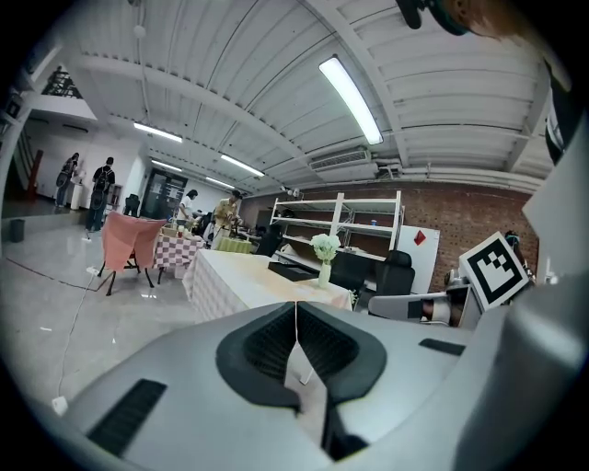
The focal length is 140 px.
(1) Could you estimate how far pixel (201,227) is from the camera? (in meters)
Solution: 4.358 m.
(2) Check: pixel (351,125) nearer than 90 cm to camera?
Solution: Nope.
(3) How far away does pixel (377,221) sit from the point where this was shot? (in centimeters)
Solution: 233.6 cm.
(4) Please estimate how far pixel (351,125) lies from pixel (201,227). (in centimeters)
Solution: 510.9 cm.
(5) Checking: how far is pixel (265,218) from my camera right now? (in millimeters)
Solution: 4338 mm.
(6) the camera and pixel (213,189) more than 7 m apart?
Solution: Nope.
